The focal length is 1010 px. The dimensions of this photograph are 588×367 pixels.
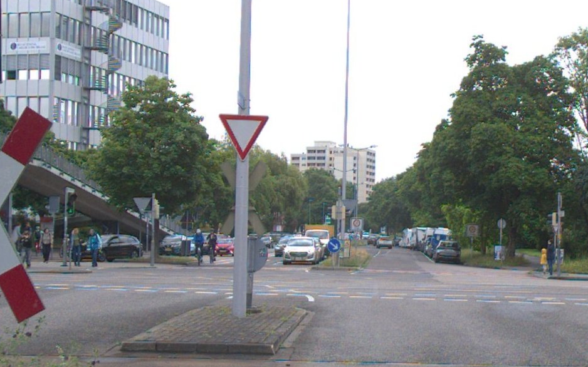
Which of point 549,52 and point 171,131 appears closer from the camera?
point 171,131

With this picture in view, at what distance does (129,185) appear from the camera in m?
51.2

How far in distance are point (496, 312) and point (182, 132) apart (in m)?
34.0

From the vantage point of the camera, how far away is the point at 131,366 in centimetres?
1212

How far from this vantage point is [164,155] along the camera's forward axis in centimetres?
5201

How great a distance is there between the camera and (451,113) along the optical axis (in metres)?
68.0

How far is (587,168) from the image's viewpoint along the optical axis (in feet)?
199

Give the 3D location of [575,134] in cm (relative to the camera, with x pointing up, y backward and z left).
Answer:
(297, -6301, -1781)

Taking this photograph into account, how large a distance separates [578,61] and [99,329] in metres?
61.3

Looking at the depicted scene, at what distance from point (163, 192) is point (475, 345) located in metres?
38.2

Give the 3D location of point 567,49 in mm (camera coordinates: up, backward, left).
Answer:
(8629, -66882, -18250)

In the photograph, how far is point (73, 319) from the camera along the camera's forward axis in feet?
55.7

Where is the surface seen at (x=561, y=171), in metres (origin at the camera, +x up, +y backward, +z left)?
(0.76, -64.43, -17.33)

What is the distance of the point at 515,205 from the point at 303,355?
174 feet

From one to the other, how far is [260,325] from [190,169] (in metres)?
36.5

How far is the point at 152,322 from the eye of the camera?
1664cm

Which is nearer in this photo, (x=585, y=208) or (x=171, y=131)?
(x=171, y=131)

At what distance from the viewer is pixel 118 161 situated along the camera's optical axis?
168 feet

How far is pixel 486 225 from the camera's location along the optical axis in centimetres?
7853

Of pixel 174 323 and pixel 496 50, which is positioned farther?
pixel 496 50

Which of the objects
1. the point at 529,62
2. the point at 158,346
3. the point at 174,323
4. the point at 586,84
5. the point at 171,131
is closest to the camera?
the point at 158,346

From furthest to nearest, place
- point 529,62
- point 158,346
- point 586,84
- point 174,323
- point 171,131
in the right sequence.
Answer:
1. point 529,62
2. point 586,84
3. point 171,131
4. point 174,323
5. point 158,346

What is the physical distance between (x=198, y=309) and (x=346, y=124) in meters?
34.7
